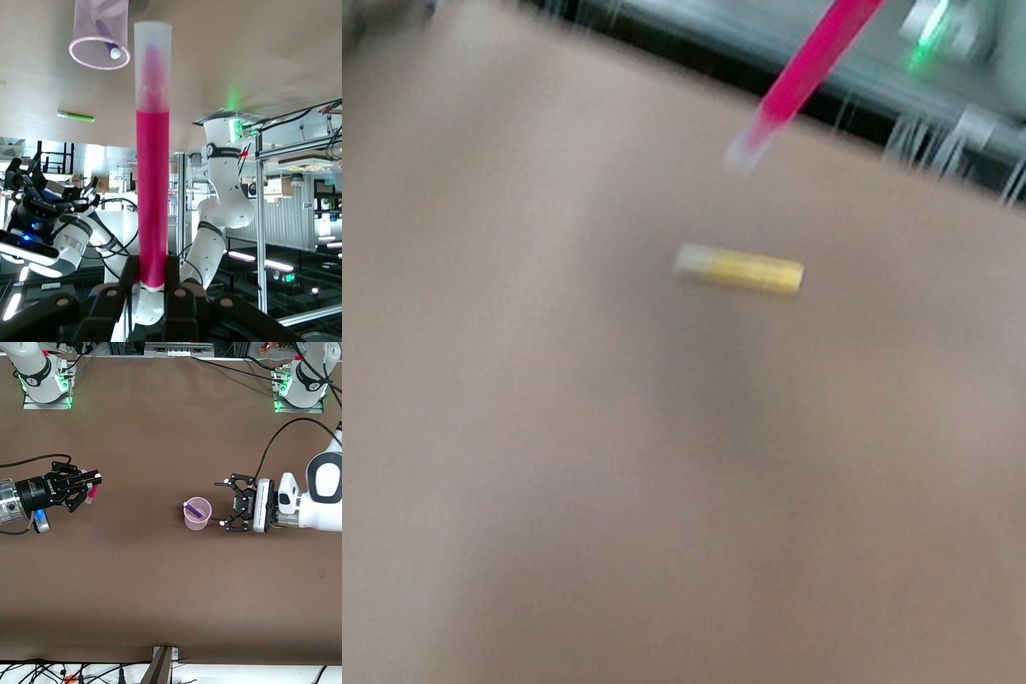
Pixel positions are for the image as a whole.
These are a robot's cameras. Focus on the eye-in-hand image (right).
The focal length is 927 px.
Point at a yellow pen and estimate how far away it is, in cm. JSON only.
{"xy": [740, 270], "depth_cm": 91.5}
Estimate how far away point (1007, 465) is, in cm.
81.9
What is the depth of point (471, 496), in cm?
54.2
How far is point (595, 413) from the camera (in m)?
0.651
